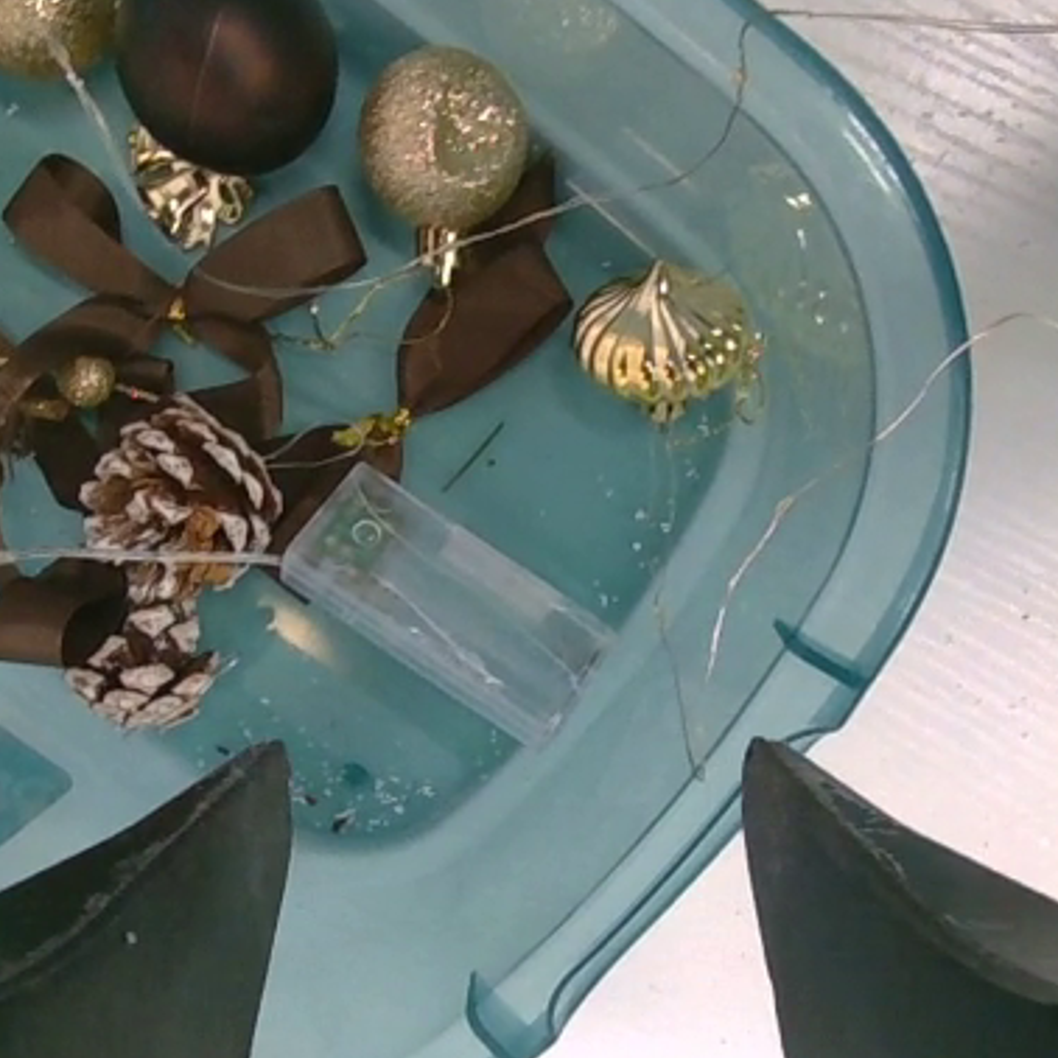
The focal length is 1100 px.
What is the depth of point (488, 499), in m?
0.28
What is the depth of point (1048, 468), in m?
0.26
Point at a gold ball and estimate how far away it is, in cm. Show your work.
Location: (446, 127)
Edges: (381, 78), (504, 200)
Size in pixels = sqrt((504 - 381)^2 + (200 - 78)^2) = 173 px
Actual size ≈ 3.6 cm
Distance = focal length * actual size / size in pixels = 1100 * 3.6 / 173 = 22.9 cm
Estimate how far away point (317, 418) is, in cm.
27.9
